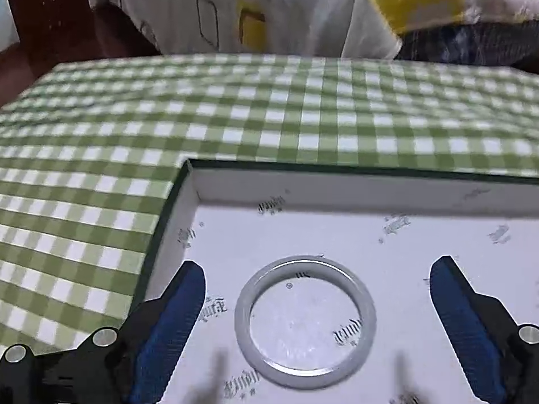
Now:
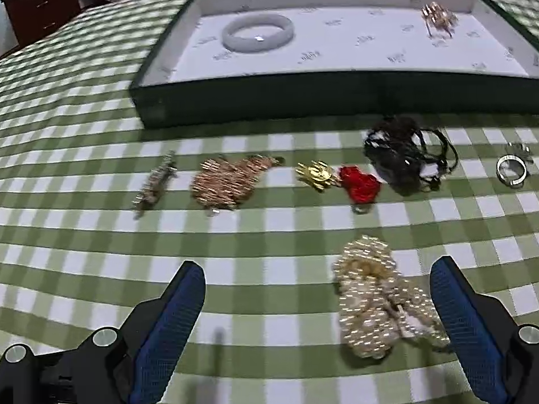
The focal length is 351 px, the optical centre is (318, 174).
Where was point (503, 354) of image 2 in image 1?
on the gripper
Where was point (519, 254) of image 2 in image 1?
out of view
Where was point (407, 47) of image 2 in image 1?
out of view
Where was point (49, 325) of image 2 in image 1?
out of view
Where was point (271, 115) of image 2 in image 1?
out of view
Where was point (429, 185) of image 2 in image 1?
out of view
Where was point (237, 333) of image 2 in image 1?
out of view
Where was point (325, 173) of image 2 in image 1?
out of view
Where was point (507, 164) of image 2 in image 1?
out of view
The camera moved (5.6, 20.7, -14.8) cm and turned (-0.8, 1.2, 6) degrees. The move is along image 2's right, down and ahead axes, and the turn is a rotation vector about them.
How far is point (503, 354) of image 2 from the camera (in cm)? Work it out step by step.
Match in image 1: it moves with the camera, so can't triangulate
Depth by eye ≈ 6.7 cm
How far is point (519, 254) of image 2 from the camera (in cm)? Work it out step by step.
Match in image 1: out of view, so can't triangulate
Depth by eye ≈ 15.8 cm
